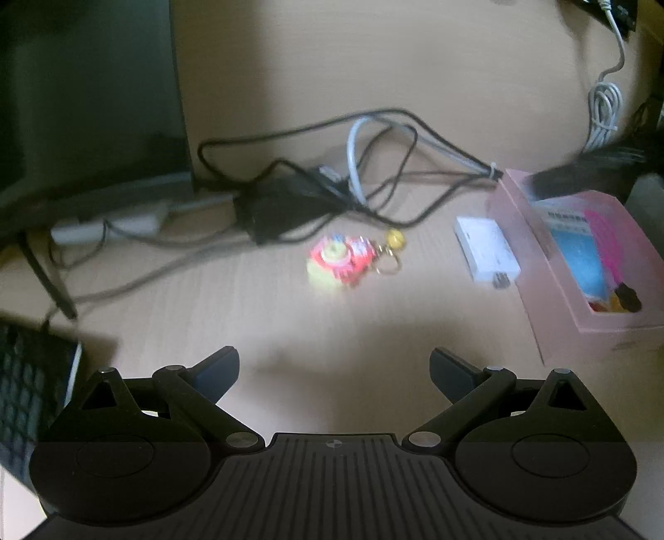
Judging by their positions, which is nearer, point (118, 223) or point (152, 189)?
point (152, 189)

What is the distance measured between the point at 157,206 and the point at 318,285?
20.6 cm

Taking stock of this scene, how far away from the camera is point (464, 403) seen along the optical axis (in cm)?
7.6

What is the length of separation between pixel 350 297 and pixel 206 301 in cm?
12.1

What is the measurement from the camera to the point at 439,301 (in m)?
0.252

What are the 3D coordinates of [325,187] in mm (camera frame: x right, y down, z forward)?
(-7, -90, 293)

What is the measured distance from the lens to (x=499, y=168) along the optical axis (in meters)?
0.360

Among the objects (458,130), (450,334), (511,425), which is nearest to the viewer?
(511,425)

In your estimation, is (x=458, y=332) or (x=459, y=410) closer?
(x=459, y=410)

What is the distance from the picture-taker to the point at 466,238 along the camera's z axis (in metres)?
0.282

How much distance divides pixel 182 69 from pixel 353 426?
36.2 centimetres

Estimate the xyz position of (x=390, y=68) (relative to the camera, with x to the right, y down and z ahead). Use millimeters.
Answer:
(59, -221, 268)

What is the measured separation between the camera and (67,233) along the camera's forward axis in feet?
0.920

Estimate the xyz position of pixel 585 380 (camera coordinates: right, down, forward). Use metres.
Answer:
(0.215, 0.085, 0.191)

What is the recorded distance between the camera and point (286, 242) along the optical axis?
0.298 metres

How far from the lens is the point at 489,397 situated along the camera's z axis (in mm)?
77

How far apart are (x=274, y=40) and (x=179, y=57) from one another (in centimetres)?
10.2

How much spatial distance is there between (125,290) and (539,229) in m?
0.386

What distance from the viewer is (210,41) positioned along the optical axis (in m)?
0.228

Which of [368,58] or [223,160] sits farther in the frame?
[223,160]

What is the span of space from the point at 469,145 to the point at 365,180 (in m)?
0.140

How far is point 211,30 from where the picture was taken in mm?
219

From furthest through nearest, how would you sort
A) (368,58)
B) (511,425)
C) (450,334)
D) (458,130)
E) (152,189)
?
(458,130) → (368,58) → (450,334) → (152,189) → (511,425)
